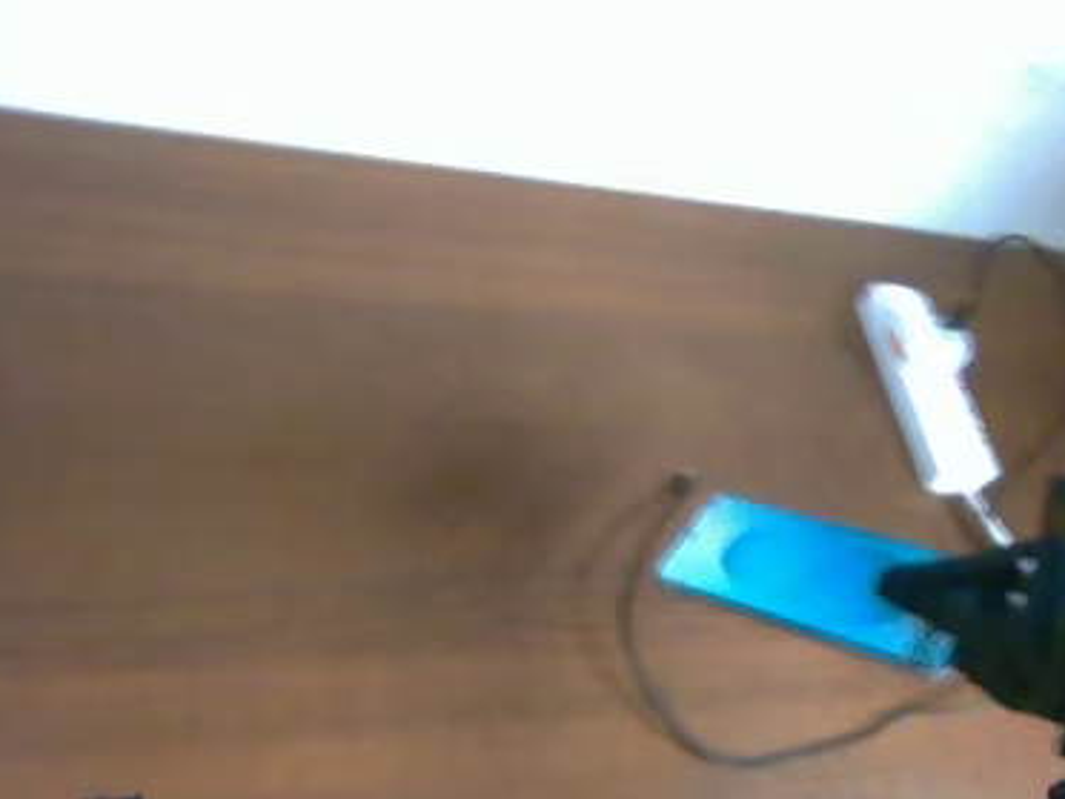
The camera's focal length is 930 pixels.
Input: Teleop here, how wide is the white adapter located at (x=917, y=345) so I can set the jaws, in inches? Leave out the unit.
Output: 2.6
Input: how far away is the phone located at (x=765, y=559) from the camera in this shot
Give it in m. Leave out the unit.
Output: 0.459
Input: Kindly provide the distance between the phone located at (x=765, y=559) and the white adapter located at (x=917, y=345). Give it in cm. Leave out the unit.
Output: 40.3
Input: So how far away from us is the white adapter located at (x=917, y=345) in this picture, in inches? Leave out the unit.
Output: 30.7
